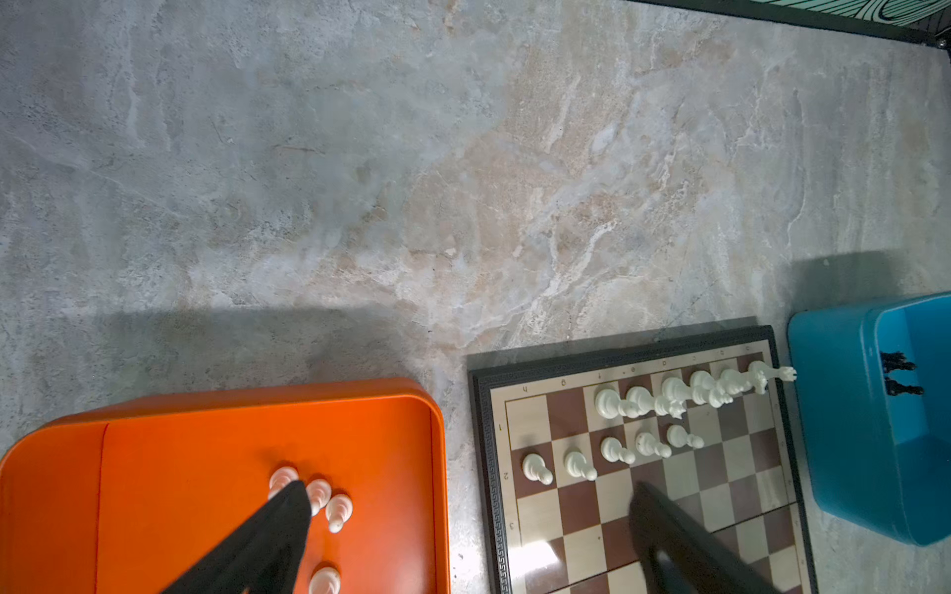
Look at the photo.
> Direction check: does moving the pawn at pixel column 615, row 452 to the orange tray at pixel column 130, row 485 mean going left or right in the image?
Left.
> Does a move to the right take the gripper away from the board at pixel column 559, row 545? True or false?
False.
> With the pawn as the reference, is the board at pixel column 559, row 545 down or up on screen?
Down.
